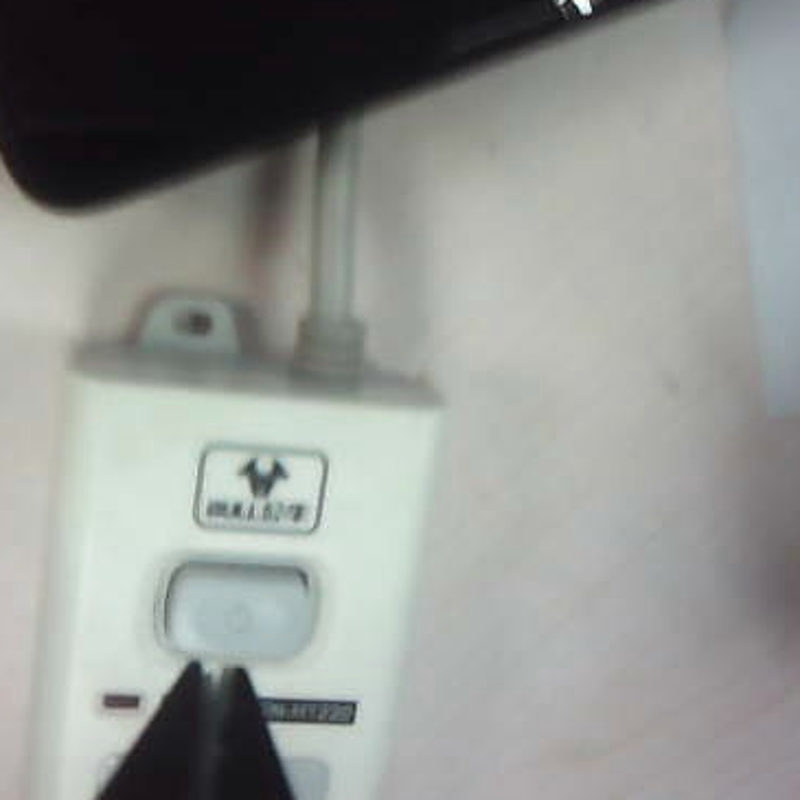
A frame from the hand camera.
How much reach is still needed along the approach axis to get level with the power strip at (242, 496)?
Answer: ~4.5 centimeters
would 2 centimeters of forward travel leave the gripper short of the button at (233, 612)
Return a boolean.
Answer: true
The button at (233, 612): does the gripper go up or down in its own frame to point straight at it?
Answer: down
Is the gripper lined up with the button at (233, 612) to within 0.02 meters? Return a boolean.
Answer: false
